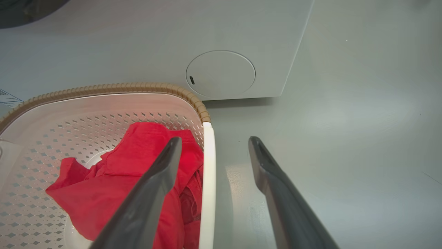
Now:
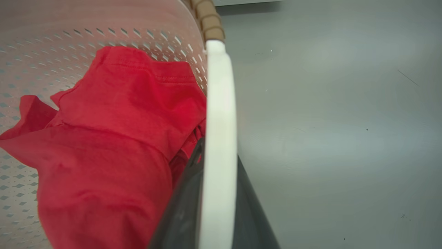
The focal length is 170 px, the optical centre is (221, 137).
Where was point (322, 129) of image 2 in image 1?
[284, 165]
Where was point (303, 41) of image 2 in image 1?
[261, 109]
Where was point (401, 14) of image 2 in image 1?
[320, 86]
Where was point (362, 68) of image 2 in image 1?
[302, 122]
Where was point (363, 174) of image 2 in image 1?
[318, 192]
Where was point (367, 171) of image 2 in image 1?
[321, 190]
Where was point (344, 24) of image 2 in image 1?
[284, 97]
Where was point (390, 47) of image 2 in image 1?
[317, 107]
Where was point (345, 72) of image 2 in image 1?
[291, 126]
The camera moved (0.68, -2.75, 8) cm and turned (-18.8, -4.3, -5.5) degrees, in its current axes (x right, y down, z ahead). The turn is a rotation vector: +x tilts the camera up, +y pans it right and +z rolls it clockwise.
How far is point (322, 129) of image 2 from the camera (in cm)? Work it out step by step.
Same point in image 1: (284, 165)
Lens distortion: small
With the camera's turn undone = (284, 165) rotated by (18.8, 4.3, 5.5) degrees = (298, 116)
Disparity in x = 298 - 322 = -24 px
Pixels from centre = 298 - 221 = 77 px
Depth = (focal length * move right - pixels from centre * move ahead) / disparity = (170 * 0.68 - 77 * 8) / (-24) = (115.6 - 616) / (-24) = -500.4 / (-24) = 20.8 cm
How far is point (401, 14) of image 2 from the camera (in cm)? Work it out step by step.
Same point in image 1: (320, 86)
Lens distortion: too large to triangulate
Depth by eye: about 20.8 cm
